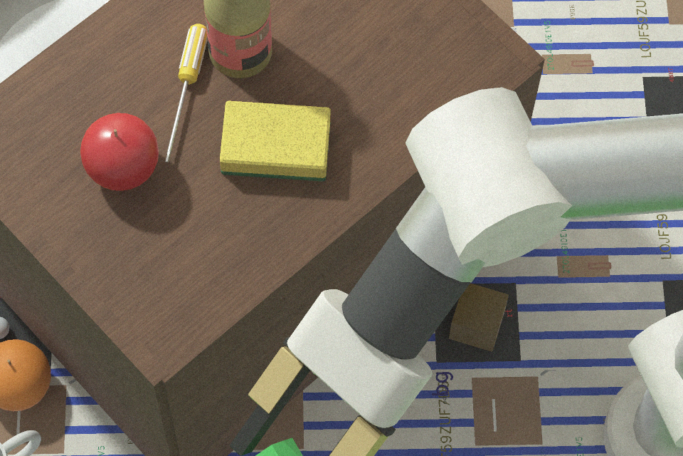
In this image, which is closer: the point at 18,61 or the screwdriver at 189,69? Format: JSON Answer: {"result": "screwdriver at 189,69"}
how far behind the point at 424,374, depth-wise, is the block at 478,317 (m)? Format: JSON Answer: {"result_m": 0.47}
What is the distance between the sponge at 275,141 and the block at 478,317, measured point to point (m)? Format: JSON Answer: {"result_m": 0.36}
